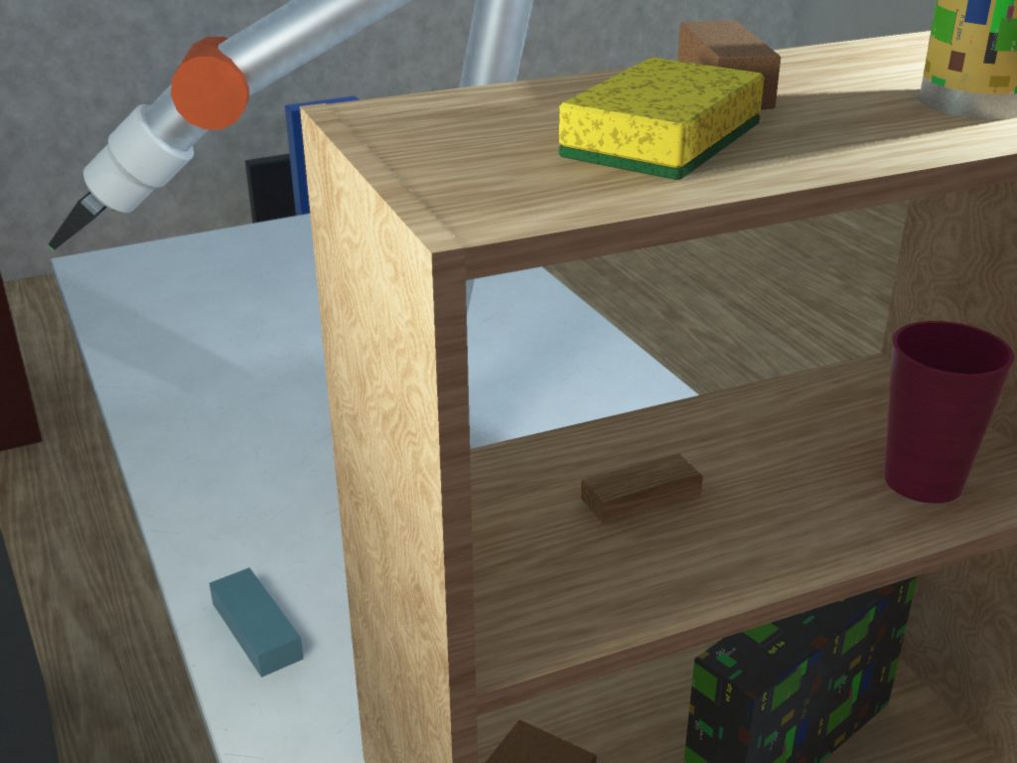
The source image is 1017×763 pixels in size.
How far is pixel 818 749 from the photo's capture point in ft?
3.126

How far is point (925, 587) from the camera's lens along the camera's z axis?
1.021m

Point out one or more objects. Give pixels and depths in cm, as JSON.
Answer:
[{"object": "block", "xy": [641, 487], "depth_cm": 80.5}]

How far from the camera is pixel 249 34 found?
1068 millimetres

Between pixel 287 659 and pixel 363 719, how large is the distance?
0.167 meters

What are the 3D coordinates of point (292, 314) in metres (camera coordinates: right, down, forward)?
(-0.328, -0.102, 1.734)

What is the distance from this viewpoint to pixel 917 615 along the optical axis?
1039 millimetres

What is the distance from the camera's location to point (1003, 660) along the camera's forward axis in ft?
3.102

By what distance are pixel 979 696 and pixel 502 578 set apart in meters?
0.492

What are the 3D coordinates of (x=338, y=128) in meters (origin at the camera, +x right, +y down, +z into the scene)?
(-0.099, -0.147, 0.666)

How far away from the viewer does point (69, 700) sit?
2267 millimetres

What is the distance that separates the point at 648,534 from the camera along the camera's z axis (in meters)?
0.788

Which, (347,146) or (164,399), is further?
(164,399)

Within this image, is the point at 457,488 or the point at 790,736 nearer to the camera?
the point at 457,488

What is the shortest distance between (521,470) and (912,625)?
17.27 inches

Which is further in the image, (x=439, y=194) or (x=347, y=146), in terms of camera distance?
(x=347, y=146)

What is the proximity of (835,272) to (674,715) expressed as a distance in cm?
320.4

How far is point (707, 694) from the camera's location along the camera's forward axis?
0.867m
